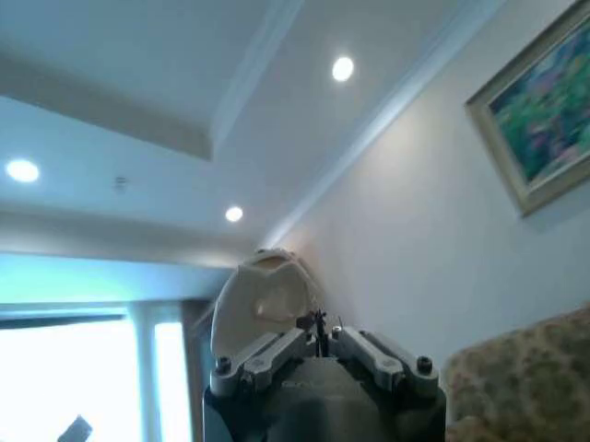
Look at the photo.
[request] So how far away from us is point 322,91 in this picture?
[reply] Approximately 224cm
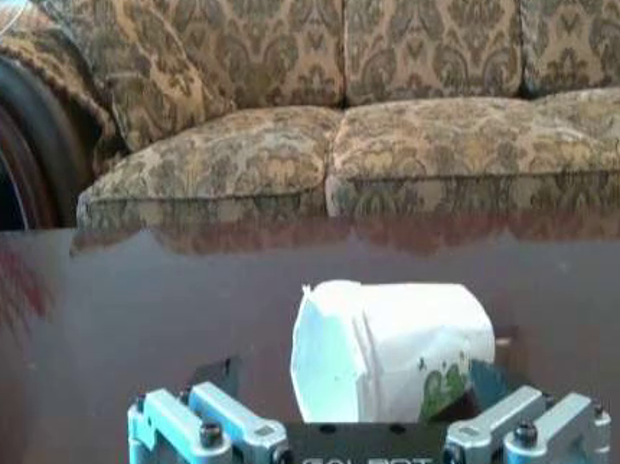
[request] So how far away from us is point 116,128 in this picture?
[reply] Approximately 105cm
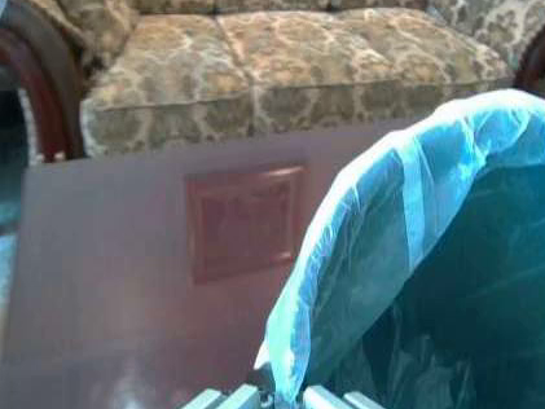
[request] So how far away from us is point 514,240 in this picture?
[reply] Approximately 30cm
